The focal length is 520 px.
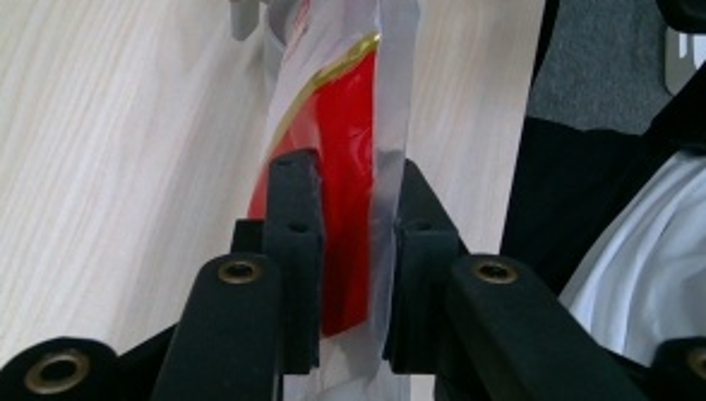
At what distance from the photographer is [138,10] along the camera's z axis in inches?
14.49

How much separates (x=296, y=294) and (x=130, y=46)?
33.7 centimetres

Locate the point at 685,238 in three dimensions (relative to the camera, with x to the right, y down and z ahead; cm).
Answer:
(23.4, 2.7, 39.1)

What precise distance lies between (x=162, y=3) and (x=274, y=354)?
0.38 metres

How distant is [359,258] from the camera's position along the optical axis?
3.73 inches

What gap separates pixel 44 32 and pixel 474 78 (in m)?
0.32

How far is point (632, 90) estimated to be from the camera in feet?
3.68

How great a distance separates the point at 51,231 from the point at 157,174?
0.08m

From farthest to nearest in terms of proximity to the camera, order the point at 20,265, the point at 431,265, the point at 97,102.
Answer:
the point at 97,102 > the point at 20,265 > the point at 431,265

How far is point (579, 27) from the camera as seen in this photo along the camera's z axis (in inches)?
45.28

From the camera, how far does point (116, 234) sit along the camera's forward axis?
32.4 cm

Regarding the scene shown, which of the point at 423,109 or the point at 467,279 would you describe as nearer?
the point at 467,279

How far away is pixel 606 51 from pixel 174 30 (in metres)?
1.03

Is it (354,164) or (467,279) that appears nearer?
(467,279)

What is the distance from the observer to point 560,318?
70 millimetres

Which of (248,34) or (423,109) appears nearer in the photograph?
(248,34)

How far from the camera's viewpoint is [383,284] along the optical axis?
9.3 cm

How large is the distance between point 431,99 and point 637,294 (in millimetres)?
197

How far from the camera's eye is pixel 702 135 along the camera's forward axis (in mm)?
462

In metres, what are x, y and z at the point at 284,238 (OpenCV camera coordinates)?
(-0.011, 0.006, 0.085)

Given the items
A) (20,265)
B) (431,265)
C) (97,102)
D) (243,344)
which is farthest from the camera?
(97,102)

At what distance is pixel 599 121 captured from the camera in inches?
42.86

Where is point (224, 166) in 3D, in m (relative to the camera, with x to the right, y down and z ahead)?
(-0.087, -0.023, 0.347)
